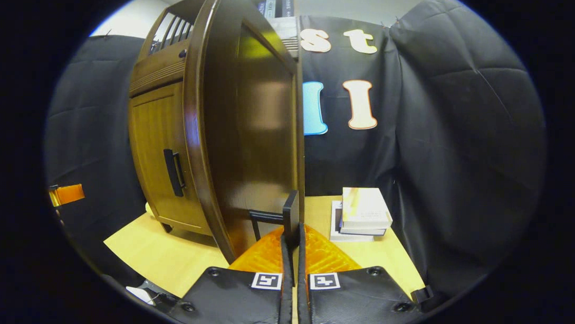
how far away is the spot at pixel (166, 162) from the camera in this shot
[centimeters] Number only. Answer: 35.2
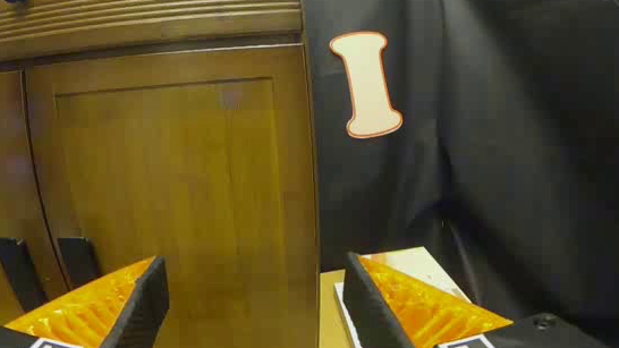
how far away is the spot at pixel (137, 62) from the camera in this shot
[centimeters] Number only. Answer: 27.9
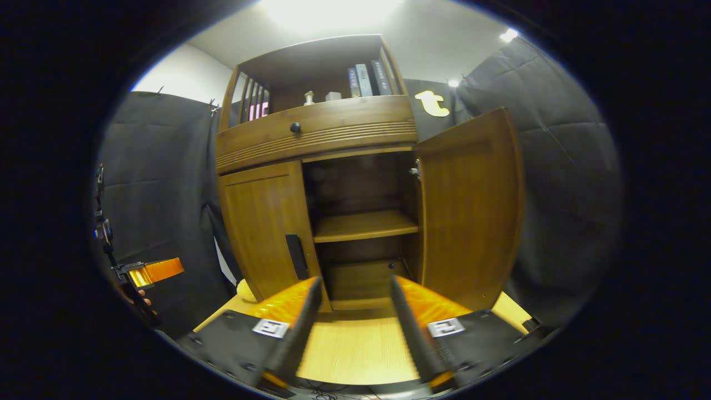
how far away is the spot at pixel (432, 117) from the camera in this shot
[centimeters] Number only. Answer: 91.4
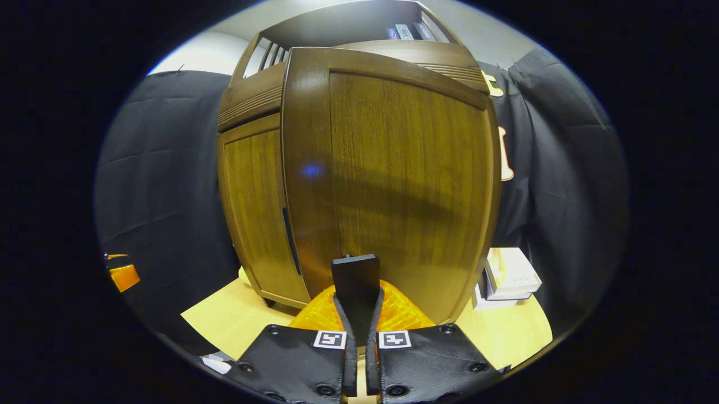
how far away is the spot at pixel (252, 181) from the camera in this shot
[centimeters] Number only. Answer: 30.1
